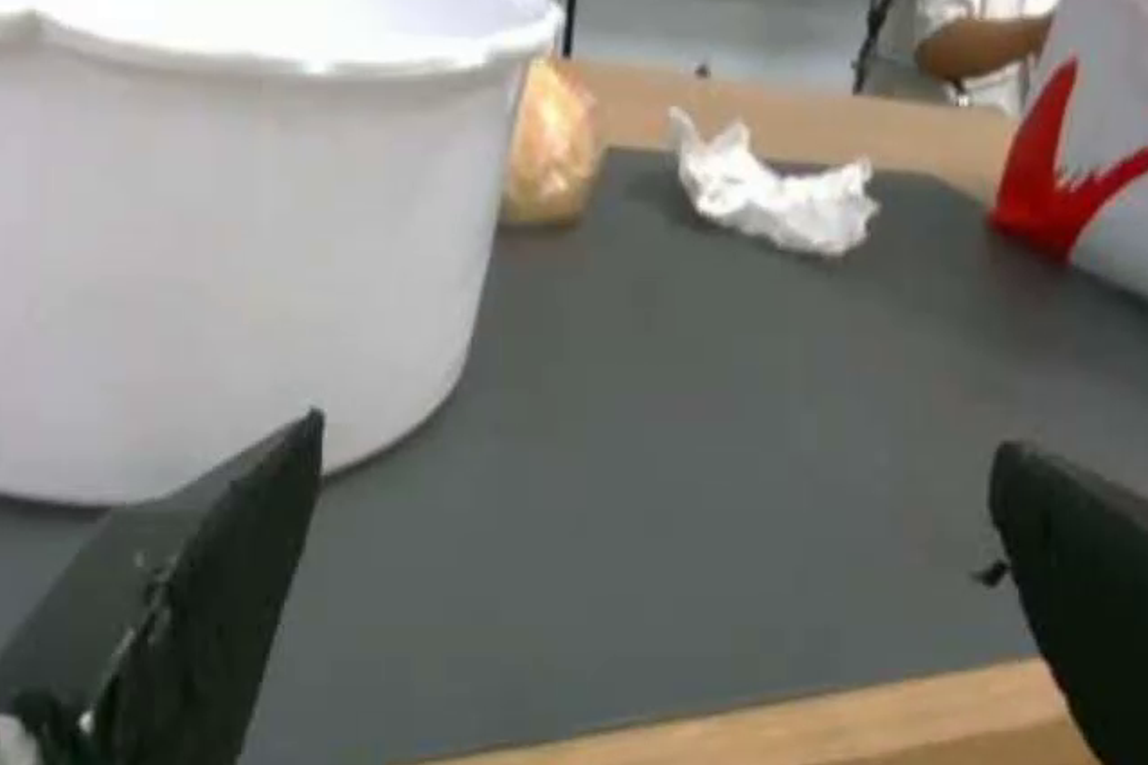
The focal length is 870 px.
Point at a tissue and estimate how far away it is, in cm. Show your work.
Position in the image: (817, 211)
Opposite edges: (678, 160), (869, 217)
Span in the image = sqrt((869 - 678)**2 + (217 - 160)**2) = 199 px
True span ~ 10.0 cm
Depth = focal length * true span / span in the image = 870 * 10.0 / 199 = 43.7 cm
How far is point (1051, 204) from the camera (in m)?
0.517
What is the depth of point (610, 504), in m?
0.254
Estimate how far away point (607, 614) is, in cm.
21.8
